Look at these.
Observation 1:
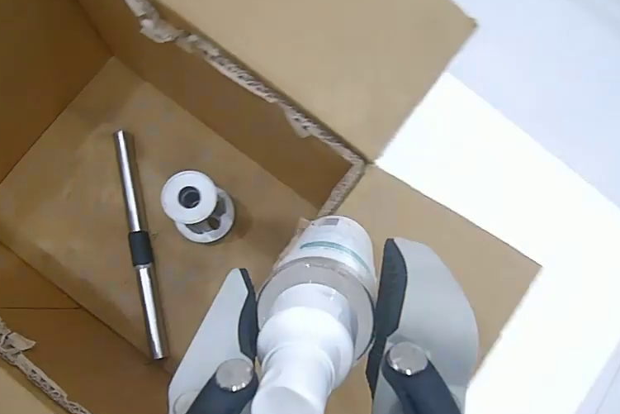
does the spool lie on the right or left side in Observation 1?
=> left
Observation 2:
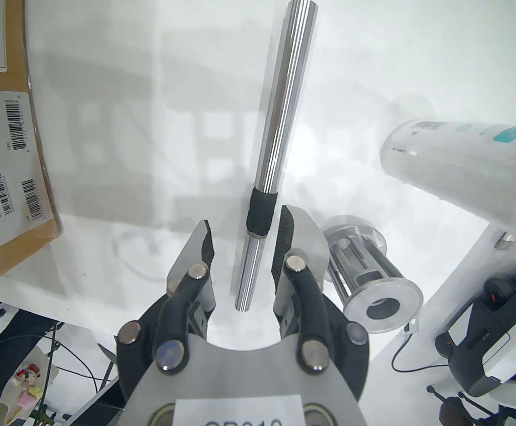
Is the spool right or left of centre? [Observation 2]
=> right
